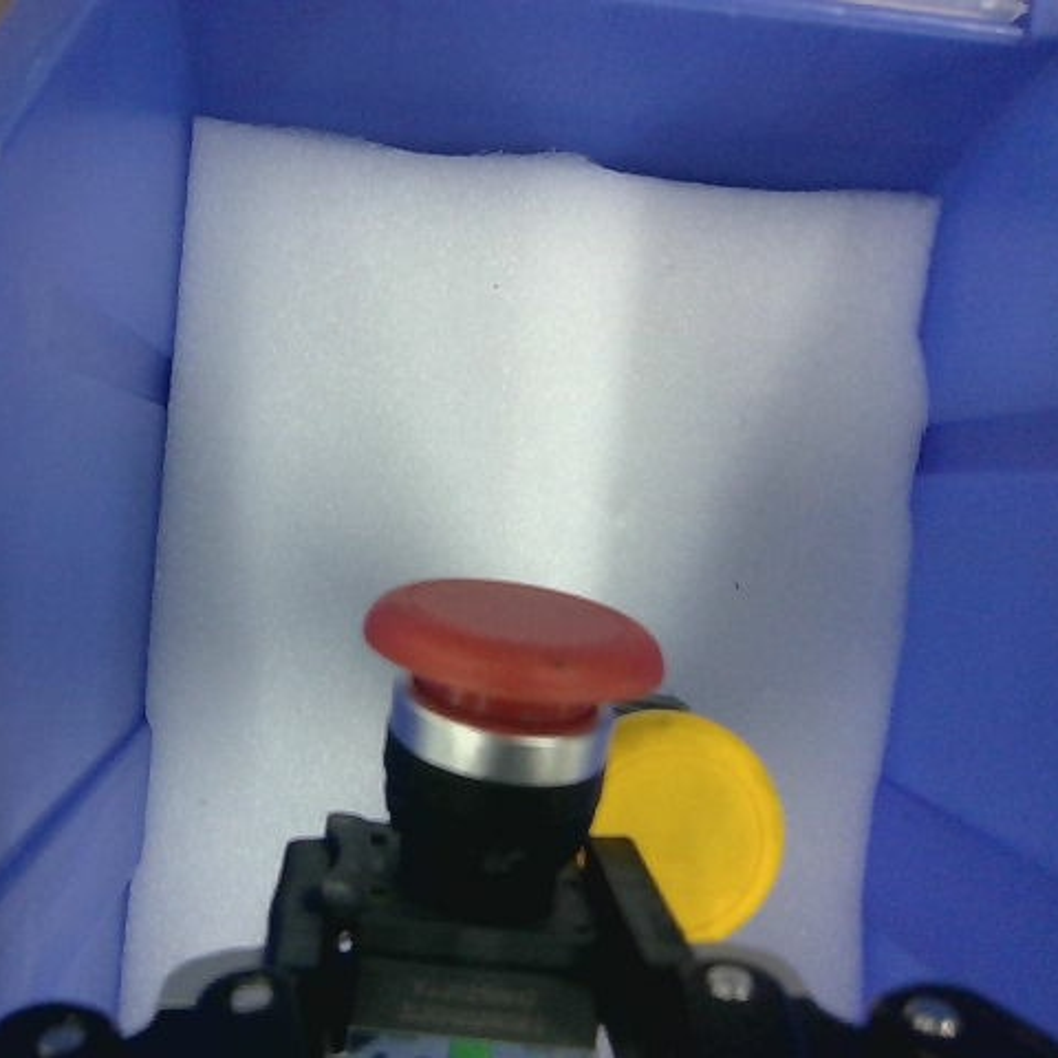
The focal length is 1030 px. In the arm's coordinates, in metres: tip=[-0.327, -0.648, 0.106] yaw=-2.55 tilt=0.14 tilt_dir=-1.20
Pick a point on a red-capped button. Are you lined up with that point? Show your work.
Red-capped button: at (503, 655)
Going straight down, the gripper lands at: (458, 898)
Offset right in the image ≈ 0.004 m
Offset up in the image ≈ 0.040 m
Image right, in the arm's axes = (cos(yaw), sin(yaw)) = (cos(-2.55), sin(-2.55)) = (-0.830, -0.558)
Image up, in the arm's axes = (-sin(yaw), cos(yaw)) = (0.558, -0.830)
Move = offset right * image right + offset up * image up = 0.004 * (-0.830, -0.558) + 0.040 * (0.558, -0.830) = (0.019, -0.035) m
New position = tip + move = (-0.327, -0.648) + (0.019, -0.035) = (-0.308, -0.683) m
Length of the move = sqrt(0.019^2 + (-0.035)^2) = 0.040 m
Lined up (within 0.02 m)? 0.040 >= 0.02, so no
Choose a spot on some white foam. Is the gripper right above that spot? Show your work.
White foam: at (563, 373)
Going straight down, the gripper lands at: (458, 898)
Offset right in the image ≈ 0.033 m
Offset up in the image ≈ 0.095 m
Image right, in the arm's axes = (cos(yaw), sin(yaw)) = (cos(-2.55), sin(-2.55)) = (-0.830, -0.558)
Image up, in the arm's axes = (-sin(yaw), cos(yaw)) = (0.558, -0.830)
Move = offset right * image right + offset up * image up = 0.033 * (-0.830, -0.558) + 0.095 * (0.558, -0.830) = (0.026, -0.097) m
New position = tip + move = (-0.327, -0.648) + (0.026, -0.097) = (-0.301, -0.745) m
Length of the move = sqrt(0.026^2 + (-0.097)^2) = 0.100 m
Lined up (within 0.02 m)? 0.100 >= 0.02, so no
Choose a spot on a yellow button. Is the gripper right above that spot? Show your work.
Yellow button: at (691, 792)
Going straight down, the gripper lands at: (458, 898)
Offset right in the image ≈ 0.036 m
Offset up in the image ≈ 0.016 m
Image right, in the arm's axes = (cos(yaw), sin(yaw)) = (cos(-2.55), sin(-2.55)) = (-0.830, -0.558)
Image up, in the arm's axes = (-sin(yaw), cos(yaw)) = (0.558, -0.830)
Move = offset right * image right + offset up * image up = 0.036 * (-0.830, -0.558) + 0.016 * (0.558, -0.830) = (-0.021, -0.033) m
New position = tip + move = (-0.327, -0.648) + (-0.021, -0.033) = (-0.348, -0.681) m
Length of the move = sqrt((-0.021)^2 + (-0.033)^2) = 0.039 m
Lined up (within 0.02 m)? 0.039 >= 0.02, so no
